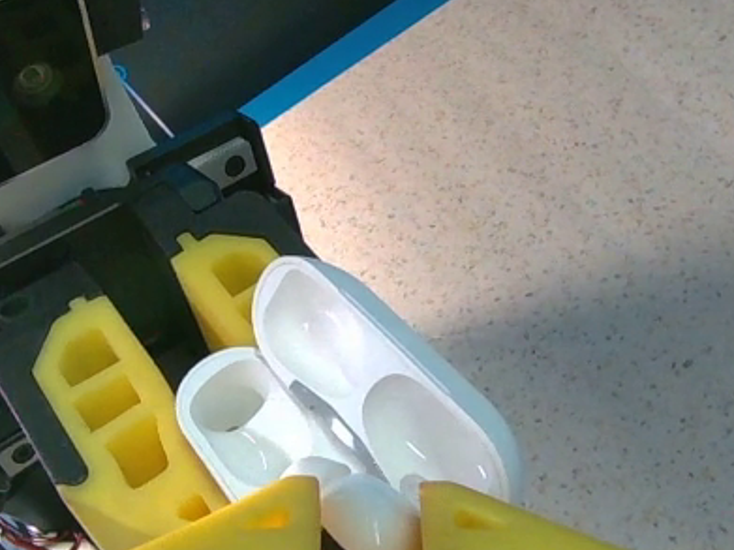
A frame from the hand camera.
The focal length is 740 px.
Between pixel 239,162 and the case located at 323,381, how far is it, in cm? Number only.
8.9
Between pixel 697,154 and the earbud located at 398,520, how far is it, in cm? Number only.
39.7
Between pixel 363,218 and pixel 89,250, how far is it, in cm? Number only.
36.4
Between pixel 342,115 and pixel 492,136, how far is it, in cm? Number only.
14.6
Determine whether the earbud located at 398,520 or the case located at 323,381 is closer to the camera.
earbud
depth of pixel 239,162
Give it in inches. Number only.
7.6
